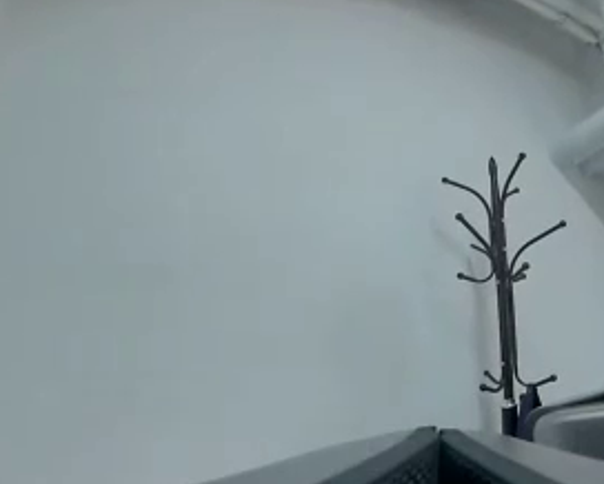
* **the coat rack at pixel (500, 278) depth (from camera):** 0.884 m
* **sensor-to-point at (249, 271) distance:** 1.121 m
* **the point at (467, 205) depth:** 1.204 m
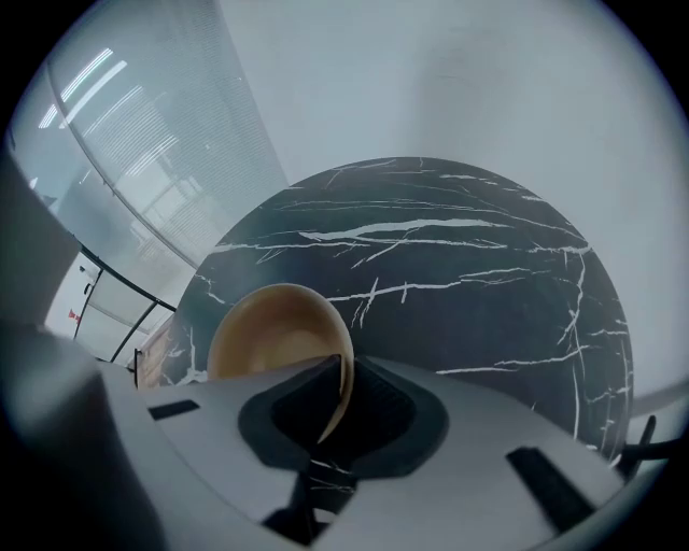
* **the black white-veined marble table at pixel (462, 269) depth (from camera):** 0.160 m
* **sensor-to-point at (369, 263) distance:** 0.185 m
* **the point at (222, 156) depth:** 0.797 m
